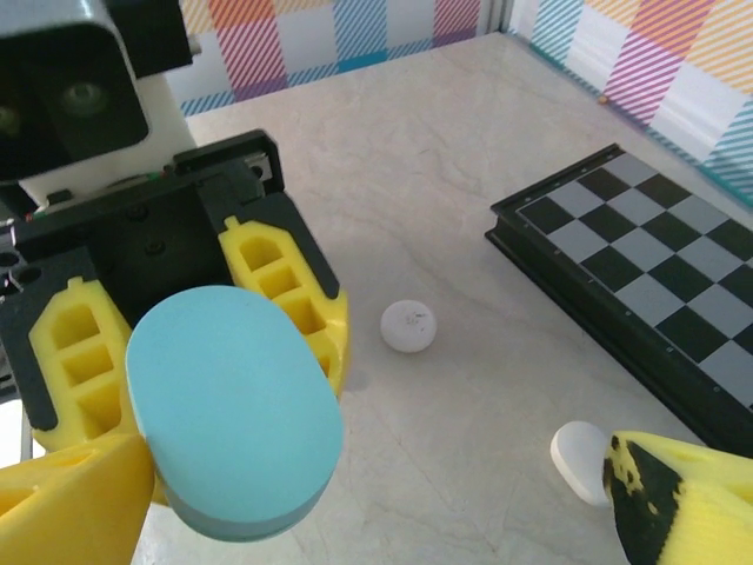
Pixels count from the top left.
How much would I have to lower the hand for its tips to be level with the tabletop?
268 millimetres.
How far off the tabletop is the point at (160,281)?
235 millimetres.
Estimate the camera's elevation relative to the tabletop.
364 millimetres.
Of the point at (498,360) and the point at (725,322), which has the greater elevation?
The point at (725,322).
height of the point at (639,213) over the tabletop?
43 millimetres.
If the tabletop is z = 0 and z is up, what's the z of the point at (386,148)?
0 millimetres.
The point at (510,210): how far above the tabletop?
42 millimetres.
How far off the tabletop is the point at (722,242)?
43 millimetres.
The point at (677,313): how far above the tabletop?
42 millimetres.
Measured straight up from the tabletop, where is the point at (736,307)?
43 millimetres.
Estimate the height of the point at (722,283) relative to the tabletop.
43 millimetres.
